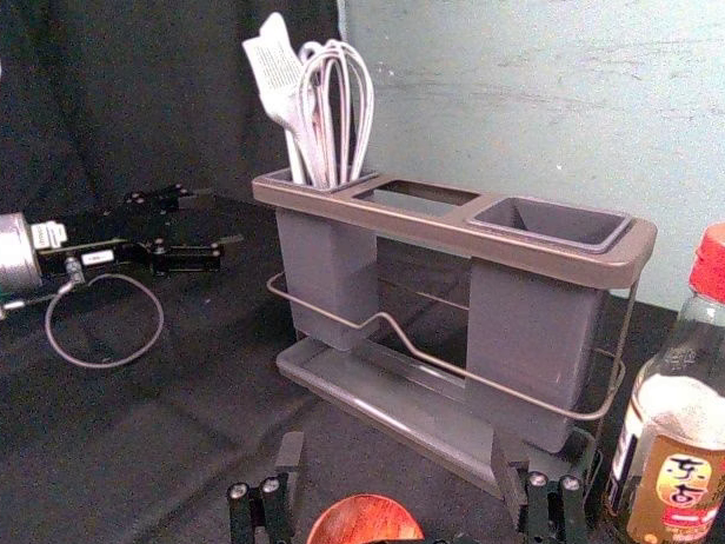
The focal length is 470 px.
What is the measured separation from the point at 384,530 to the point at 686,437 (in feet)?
0.485

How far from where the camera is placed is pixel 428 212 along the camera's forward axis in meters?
0.918

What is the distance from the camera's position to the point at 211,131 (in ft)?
2.727

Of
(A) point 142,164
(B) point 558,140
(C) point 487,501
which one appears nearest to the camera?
(C) point 487,501

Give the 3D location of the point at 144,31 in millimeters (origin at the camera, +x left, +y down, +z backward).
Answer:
(337, -372, -714)

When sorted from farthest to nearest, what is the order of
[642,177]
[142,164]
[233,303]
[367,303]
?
[142,164] > [642,177] > [233,303] > [367,303]

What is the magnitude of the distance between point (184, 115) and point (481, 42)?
50.9 centimetres

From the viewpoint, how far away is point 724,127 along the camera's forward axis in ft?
1.918

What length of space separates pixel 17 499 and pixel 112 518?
2.91 inches

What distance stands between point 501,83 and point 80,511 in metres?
0.748

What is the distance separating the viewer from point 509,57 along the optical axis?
0.710 m

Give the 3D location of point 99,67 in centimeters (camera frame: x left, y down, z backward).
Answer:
(39.7, -30.9, -69.9)

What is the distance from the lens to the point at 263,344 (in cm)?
42.2

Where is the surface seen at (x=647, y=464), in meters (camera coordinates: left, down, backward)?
(-0.130, 0.088, -0.207)

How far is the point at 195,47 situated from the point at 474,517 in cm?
79.2

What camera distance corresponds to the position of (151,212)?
15.45 inches

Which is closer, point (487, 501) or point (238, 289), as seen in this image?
point (487, 501)

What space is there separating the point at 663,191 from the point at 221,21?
29.07 inches

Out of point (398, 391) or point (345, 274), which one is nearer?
point (345, 274)

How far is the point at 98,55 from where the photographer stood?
0.692 meters

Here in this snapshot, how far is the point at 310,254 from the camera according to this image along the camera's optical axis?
12.32 inches

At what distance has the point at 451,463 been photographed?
284 millimetres

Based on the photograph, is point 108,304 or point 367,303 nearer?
point 367,303
